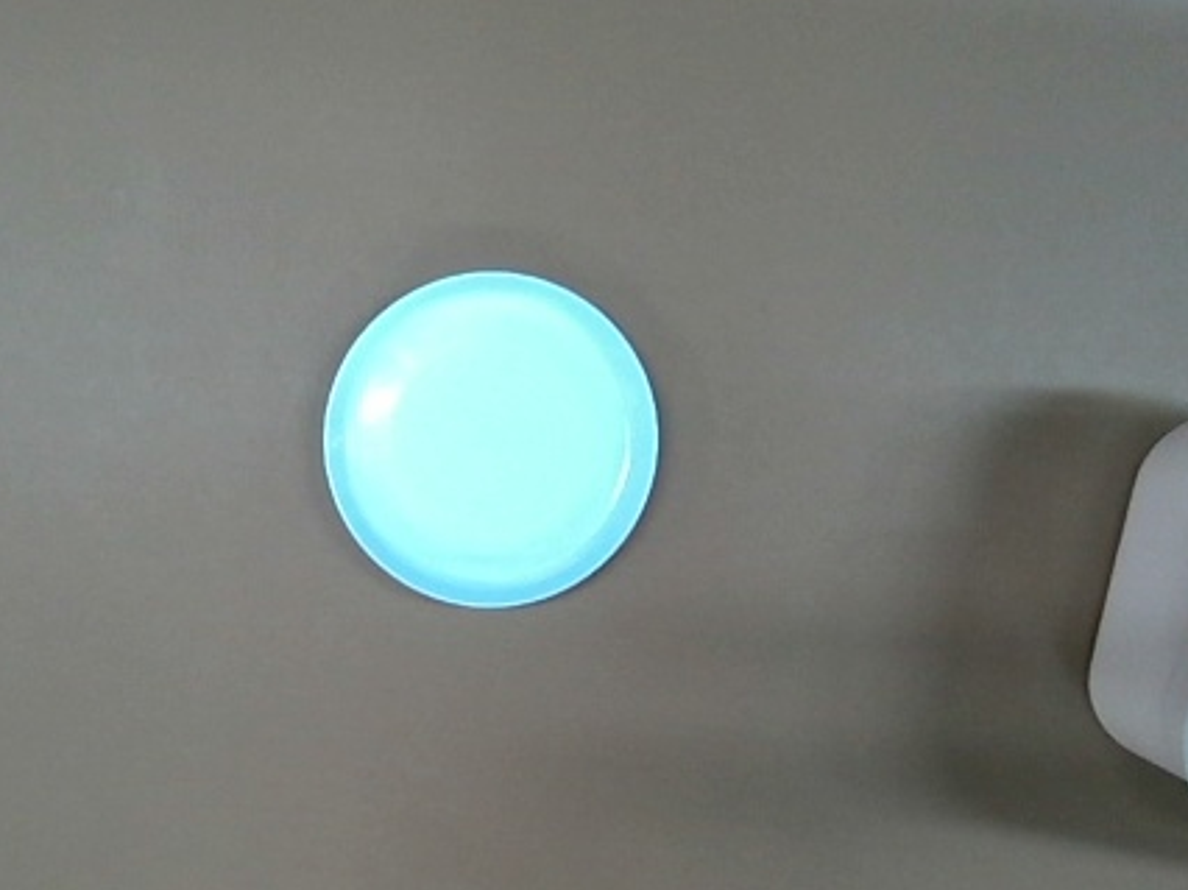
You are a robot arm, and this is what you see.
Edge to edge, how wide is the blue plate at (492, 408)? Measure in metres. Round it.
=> 0.19 m
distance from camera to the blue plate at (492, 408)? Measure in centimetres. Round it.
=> 62 cm
